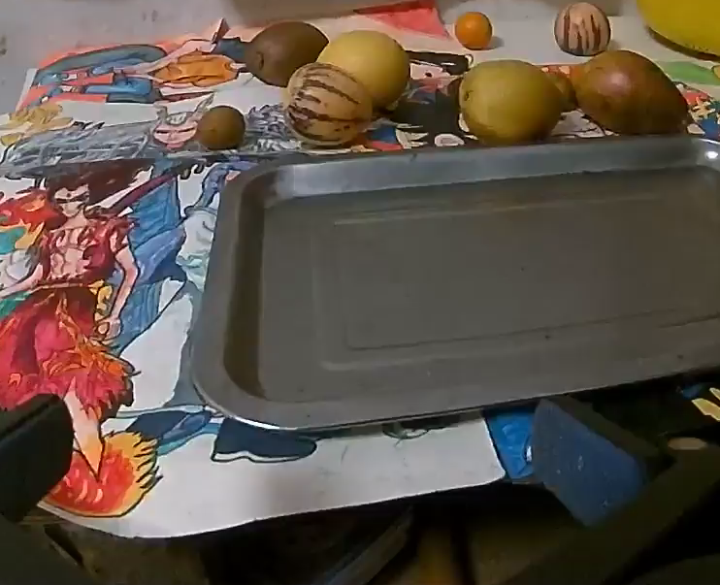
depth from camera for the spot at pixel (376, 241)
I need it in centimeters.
I'd estimate 34.2 centimeters.
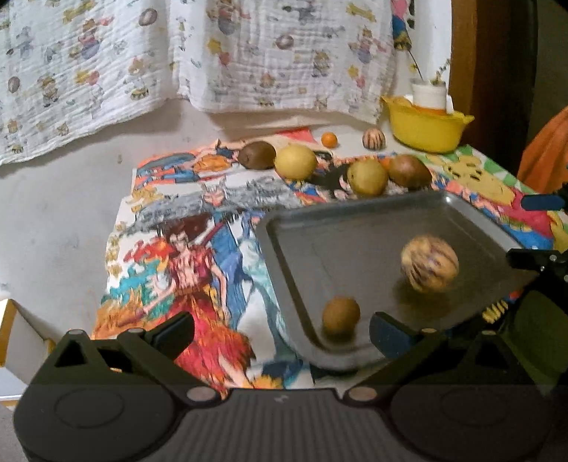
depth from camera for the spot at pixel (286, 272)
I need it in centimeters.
I'd estimate 25.4 centimeters.
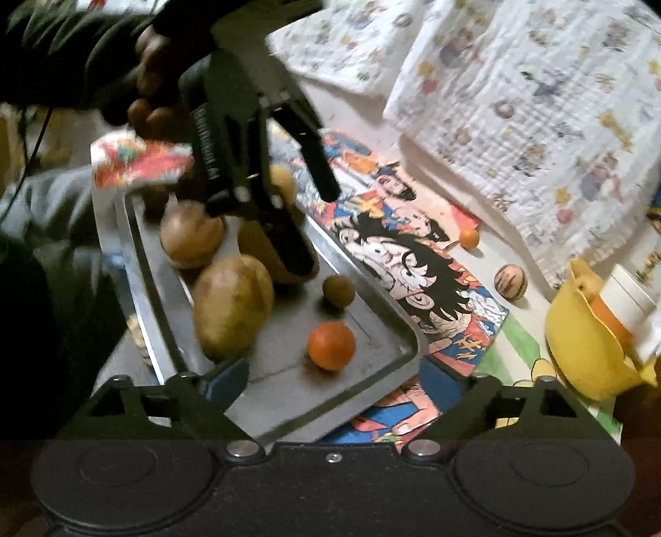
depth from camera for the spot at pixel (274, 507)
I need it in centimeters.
I'd estimate 3.9 centimeters.
